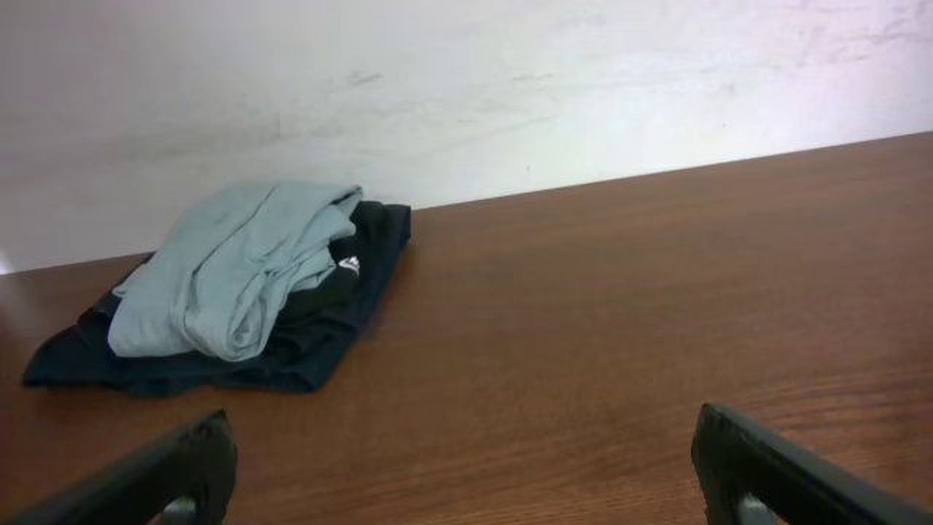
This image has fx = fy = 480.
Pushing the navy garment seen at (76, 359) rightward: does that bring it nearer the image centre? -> yes
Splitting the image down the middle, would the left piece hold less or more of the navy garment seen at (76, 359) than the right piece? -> more
